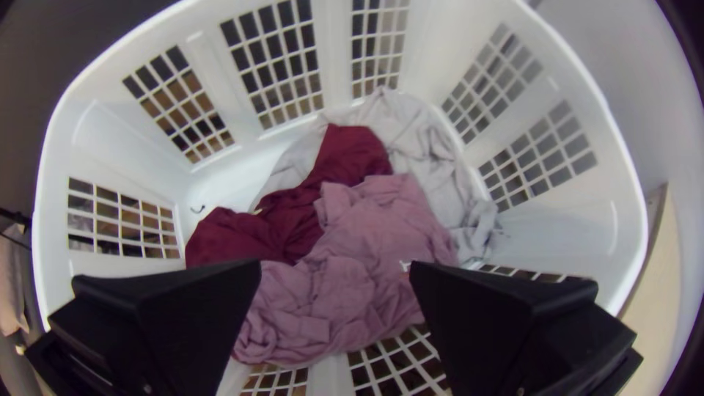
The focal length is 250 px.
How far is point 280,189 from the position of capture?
0.361m

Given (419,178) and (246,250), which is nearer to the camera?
(246,250)

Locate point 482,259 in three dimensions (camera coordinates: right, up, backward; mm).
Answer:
(220, -83, -322)

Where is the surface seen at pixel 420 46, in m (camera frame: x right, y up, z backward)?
(0.124, 0.225, -0.299)

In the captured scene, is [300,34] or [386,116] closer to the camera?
[300,34]

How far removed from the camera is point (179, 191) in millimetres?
351

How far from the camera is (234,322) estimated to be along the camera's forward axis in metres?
0.079

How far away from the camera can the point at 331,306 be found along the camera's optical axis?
26.6cm

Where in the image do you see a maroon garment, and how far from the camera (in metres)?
(352, 155), 0.348 metres

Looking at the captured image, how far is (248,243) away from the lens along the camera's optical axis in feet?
1.008

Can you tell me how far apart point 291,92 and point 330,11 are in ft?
0.423

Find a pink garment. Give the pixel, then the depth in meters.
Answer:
(367, 228), 0.297 meters

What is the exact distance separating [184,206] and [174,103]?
7.02 inches

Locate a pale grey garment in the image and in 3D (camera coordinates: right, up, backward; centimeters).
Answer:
(426, 147), at (14.3, 8.7, -36.8)

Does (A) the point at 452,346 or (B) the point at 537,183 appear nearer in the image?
(A) the point at 452,346

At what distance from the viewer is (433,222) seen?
1.029ft

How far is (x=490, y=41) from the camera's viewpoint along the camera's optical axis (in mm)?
223

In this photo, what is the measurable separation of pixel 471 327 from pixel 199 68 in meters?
0.315

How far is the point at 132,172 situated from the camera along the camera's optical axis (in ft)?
0.828

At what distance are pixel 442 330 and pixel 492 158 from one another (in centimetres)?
32.0
